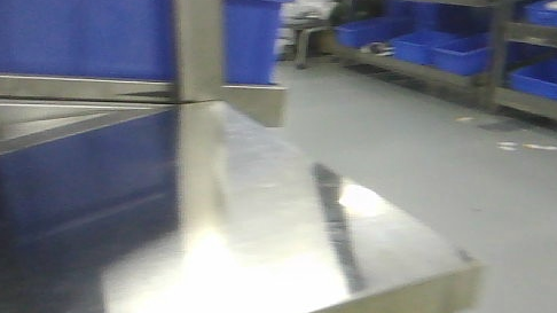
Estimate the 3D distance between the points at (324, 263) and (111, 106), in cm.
53.2
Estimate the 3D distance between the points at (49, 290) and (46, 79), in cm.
51.4
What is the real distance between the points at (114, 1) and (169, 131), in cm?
20.4
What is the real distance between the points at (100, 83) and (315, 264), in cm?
55.7
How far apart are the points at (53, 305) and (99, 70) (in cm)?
56.8
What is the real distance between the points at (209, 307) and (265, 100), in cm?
62.6
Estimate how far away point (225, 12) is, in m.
0.797
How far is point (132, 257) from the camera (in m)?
0.401
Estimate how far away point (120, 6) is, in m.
0.816
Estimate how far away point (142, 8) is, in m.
0.831
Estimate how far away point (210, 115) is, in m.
0.837
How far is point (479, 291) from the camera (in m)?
0.378
